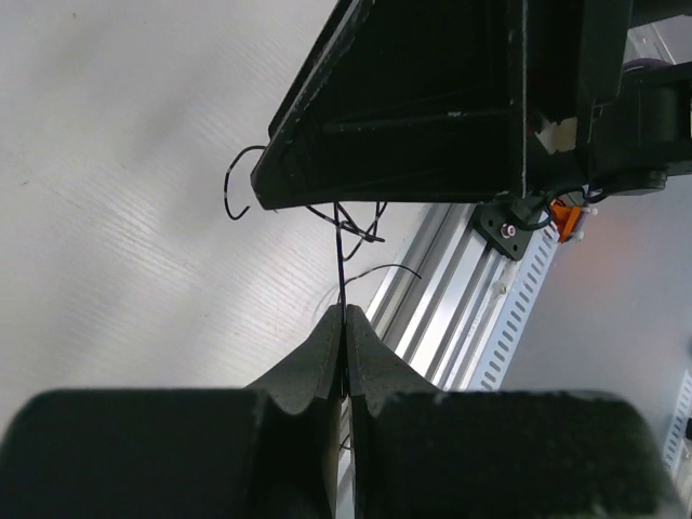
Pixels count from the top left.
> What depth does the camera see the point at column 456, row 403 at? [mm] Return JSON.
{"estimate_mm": 33}
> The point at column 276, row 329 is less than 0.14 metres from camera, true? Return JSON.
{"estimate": false}
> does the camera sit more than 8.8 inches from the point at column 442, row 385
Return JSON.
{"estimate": true}
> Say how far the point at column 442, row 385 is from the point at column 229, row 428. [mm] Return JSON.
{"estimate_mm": 362}
